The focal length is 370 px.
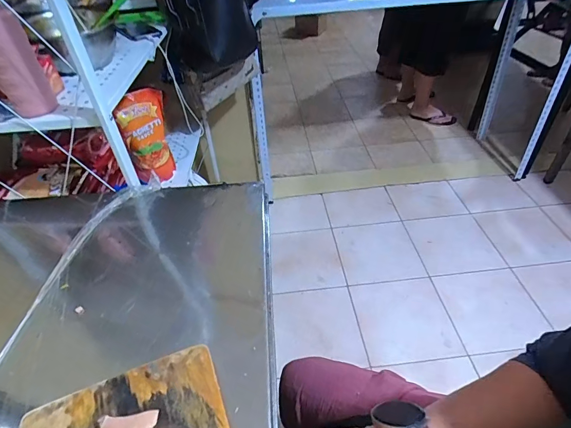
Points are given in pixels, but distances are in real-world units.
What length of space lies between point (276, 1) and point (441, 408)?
125.2 centimetres

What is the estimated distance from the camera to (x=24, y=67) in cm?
54.6

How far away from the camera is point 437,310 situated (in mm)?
1237

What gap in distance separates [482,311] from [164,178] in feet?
3.59

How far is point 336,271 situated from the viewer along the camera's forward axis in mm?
1363

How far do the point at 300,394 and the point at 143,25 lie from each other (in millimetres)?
980

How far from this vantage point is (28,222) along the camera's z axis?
2.269ft

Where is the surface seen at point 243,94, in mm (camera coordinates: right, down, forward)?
(-154, -434, 1340)

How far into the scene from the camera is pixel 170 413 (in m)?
0.35

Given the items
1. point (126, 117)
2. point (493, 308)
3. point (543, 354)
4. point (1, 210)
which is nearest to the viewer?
point (543, 354)

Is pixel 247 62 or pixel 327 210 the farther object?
pixel 327 210

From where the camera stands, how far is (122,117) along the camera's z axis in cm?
91.0

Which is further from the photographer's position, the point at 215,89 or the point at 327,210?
the point at 327,210

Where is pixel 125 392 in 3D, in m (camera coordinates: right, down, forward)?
(-0.161, 0.179, 0.369)

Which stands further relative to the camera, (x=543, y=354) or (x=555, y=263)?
(x=555, y=263)

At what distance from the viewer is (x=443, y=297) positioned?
4.157 feet

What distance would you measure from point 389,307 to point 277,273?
40.9cm

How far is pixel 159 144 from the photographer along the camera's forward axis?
3.290 ft

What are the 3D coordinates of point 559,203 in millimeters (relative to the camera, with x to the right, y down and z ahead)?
(1151, -42, 1550)

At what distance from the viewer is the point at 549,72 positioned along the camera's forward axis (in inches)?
75.02

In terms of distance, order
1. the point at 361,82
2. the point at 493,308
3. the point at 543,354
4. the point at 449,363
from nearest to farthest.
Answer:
the point at 543,354
the point at 449,363
the point at 493,308
the point at 361,82

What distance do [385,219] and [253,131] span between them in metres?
0.66

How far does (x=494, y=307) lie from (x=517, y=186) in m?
0.67
